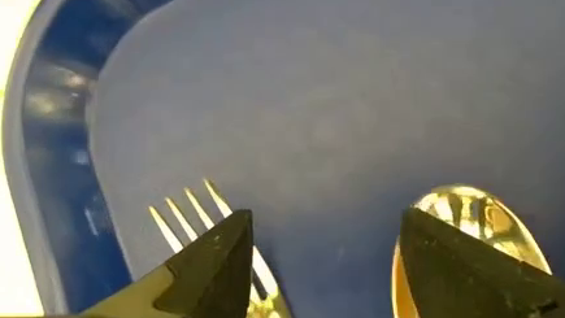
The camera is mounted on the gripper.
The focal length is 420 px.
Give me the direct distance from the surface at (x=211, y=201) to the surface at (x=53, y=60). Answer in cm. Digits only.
7.9
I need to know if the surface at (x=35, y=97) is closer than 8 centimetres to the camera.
No
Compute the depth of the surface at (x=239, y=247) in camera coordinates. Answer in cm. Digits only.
8.7
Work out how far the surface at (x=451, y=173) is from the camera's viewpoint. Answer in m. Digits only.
0.128
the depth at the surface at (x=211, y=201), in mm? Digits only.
148
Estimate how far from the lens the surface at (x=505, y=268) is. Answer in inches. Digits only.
2.8
